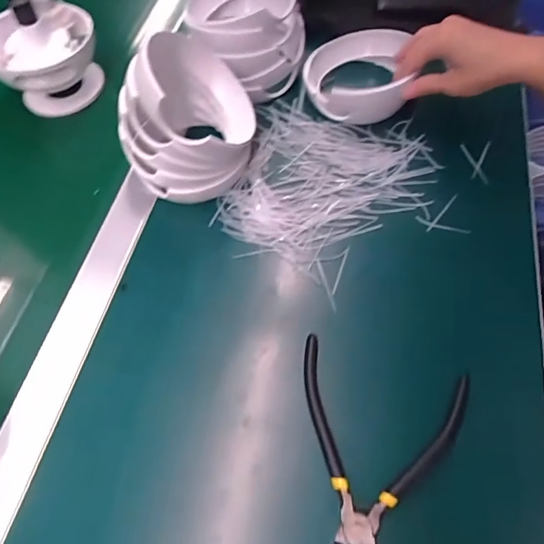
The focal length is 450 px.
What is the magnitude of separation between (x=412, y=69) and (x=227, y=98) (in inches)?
7.01

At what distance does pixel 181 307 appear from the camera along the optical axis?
416 mm

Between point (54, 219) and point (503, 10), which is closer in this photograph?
point (503, 10)

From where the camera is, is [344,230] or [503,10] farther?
[503,10]

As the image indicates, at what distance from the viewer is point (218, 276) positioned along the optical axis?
1.343 ft

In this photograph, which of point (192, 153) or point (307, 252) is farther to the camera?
point (307, 252)

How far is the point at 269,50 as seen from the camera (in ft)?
1.41

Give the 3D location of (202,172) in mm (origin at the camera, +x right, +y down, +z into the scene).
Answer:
(-61, -88, 387)

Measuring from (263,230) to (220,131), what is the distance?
129mm

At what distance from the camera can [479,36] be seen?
365mm

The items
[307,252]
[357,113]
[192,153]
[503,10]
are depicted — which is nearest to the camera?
[192,153]

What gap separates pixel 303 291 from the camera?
0.40m

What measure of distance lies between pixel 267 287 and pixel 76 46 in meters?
0.33

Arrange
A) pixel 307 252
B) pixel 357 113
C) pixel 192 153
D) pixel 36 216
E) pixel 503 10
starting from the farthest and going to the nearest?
pixel 36 216 > pixel 503 10 > pixel 357 113 > pixel 307 252 > pixel 192 153

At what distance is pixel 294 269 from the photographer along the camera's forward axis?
0.39 meters

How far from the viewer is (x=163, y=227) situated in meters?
0.41

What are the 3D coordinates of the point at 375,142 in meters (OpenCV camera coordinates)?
(0.106, -0.133, 0.452)

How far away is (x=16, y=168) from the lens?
0.82 m

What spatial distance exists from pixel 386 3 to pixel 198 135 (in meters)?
0.28

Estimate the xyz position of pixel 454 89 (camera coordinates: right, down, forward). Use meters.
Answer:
(0.164, -0.164, 0.392)

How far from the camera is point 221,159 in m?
0.38

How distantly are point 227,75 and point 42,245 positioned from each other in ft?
2.24

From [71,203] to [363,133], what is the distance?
698mm
